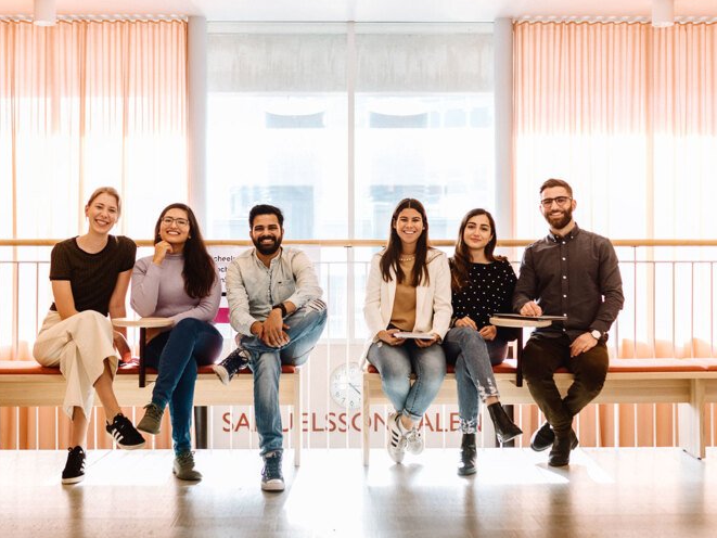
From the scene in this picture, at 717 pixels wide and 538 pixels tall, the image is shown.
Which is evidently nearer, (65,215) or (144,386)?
(144,386)

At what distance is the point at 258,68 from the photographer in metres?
6.45

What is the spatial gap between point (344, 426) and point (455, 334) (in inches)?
115

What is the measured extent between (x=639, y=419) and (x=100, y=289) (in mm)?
4444

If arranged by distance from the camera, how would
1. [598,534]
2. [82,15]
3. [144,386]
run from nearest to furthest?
1. [598,534]
2. [144,386]
3. [82,15]

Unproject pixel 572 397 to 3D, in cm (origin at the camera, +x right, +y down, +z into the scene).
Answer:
(100, 60, 361)

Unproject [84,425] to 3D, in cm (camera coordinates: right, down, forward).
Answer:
(-124, 71, 346)

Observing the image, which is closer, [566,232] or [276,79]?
[566,232]

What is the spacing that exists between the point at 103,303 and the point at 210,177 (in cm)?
296

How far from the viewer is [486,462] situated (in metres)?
3.74

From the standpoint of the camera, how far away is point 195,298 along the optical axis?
371 cm

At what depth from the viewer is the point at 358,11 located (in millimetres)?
6128

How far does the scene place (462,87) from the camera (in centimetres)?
649

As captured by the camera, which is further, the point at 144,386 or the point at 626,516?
the point at 144,386

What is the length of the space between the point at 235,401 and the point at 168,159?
303 cm

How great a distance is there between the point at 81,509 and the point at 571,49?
514 centimetres

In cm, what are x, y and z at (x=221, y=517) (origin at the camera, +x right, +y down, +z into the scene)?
(-52, 94, 288)

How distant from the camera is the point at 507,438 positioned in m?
3.33

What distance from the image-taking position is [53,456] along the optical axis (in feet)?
12.8

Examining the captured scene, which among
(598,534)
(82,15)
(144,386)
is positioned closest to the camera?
(598,534)

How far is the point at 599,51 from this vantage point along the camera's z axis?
20.7 feet

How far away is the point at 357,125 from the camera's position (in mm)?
6502

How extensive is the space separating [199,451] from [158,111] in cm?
325
